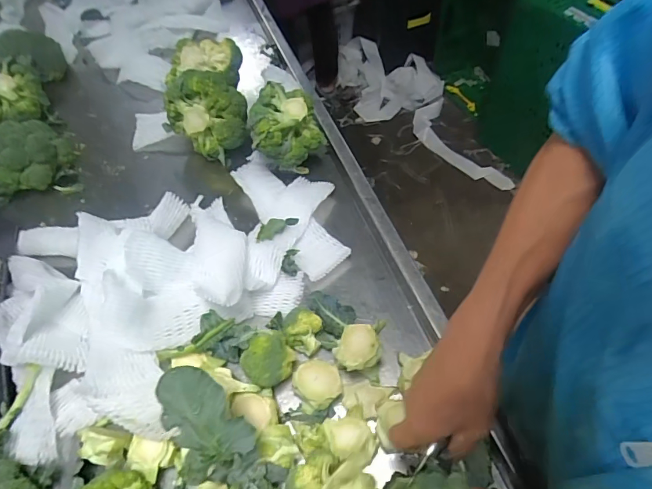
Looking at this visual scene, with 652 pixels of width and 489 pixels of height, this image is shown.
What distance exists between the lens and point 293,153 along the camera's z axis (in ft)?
2.063

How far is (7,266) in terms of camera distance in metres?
0.557

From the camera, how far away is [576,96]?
28.4 centimetres

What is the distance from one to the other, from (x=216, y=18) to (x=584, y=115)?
2.547 feet

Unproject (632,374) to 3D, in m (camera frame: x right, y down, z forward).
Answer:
(0.146, 0.062, 0.198)

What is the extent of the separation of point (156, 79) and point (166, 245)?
425 mm

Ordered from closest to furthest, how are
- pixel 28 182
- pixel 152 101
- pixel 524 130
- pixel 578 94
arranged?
pixel 578 94 < pixel 28 182 < pixel 152 101 < pixel 524 130

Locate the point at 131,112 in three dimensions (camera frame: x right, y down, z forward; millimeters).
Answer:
(-366, -250, 784)

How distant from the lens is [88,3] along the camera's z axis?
0.903 meters

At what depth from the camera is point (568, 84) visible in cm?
29.1

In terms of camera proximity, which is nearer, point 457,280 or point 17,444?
point 17,444

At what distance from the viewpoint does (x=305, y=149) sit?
637 millimetres

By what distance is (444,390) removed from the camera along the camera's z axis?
1.018 ft

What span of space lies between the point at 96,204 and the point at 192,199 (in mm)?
158

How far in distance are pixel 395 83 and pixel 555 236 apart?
1.761m

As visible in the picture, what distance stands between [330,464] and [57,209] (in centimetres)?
56.9

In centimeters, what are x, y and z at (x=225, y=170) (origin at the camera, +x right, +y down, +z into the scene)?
(-17.3, -12.7, 71.7)

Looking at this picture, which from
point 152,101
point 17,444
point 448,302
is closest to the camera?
point 17,444

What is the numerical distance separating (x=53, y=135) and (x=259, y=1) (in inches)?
19.76

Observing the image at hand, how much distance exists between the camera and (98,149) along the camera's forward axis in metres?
0.730

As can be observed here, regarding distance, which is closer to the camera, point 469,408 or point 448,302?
point 469,408

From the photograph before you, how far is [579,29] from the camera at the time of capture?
3.906 feet

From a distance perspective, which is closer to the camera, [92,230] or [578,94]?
[578,94]
